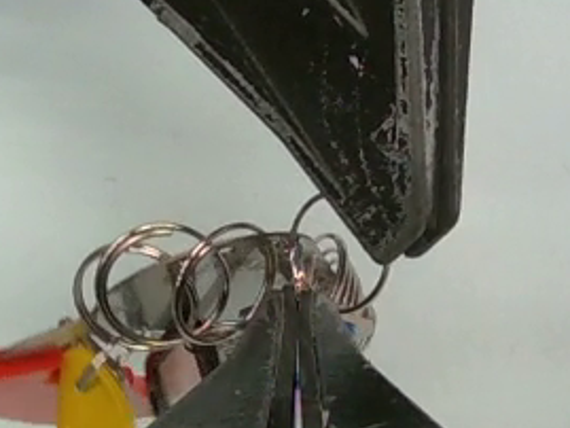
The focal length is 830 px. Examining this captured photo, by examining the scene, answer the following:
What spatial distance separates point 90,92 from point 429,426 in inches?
15.45

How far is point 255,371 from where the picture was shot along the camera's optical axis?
103 mm

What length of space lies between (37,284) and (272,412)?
320 millimetres

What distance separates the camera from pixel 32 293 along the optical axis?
38.7 cm

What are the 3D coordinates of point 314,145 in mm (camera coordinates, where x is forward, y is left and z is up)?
(149, -5, 12)

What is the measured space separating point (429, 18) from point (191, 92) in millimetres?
350

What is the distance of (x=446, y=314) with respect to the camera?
466mm

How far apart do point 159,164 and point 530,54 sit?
305mm

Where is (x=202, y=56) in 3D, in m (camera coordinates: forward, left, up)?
(0.159, 0.016, 0.030)

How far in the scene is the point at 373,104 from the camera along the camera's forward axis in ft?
0.463

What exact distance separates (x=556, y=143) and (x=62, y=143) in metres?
0.331

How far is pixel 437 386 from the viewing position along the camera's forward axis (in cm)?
44.1

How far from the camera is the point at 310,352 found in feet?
0.363

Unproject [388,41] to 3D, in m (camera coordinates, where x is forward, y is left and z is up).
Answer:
(0.137, -0.017, 0.029)

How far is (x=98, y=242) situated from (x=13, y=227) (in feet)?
0.132

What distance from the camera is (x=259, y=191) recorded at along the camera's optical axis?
458 mm

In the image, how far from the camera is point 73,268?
399mm

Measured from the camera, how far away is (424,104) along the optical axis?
0.136m
